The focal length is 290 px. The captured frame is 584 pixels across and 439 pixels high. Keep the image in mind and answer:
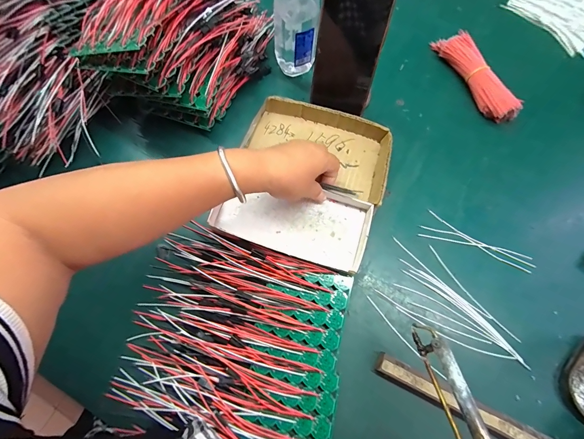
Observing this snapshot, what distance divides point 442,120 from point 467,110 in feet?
0.14

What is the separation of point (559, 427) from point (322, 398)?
255 millimetres

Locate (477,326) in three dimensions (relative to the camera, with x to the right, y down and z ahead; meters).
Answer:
(0.215, 0.124, 0.343)

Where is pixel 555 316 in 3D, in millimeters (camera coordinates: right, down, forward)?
(311, 115, 348)

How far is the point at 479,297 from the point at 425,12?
0.47 m

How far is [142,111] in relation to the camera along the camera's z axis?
1.407ft

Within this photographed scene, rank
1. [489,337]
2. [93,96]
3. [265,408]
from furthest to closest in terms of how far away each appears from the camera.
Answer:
[93,96]
[489,337]
[265,408]

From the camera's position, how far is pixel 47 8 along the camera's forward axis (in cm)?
33.7

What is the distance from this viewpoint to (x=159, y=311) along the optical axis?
1.095 ft

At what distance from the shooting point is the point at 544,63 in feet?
1.53

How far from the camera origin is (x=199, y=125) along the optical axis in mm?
410

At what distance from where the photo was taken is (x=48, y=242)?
208 mm

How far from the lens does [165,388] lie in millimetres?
308

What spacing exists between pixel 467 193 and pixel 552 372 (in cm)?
22.1

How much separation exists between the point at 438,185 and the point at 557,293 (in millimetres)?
188

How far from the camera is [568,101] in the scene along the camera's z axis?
1.453 feet

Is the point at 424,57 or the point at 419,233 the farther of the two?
the point at 424,57

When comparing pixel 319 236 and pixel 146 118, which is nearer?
pixel 319 236

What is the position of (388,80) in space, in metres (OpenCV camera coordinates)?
(0.150, -0.216, 0.458)

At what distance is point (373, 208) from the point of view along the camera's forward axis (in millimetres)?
369

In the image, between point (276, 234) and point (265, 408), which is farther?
point (276, 234)

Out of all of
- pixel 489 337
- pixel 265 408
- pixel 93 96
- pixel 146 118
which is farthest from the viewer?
pixel 146 118

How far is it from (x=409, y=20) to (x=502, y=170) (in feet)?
0.97
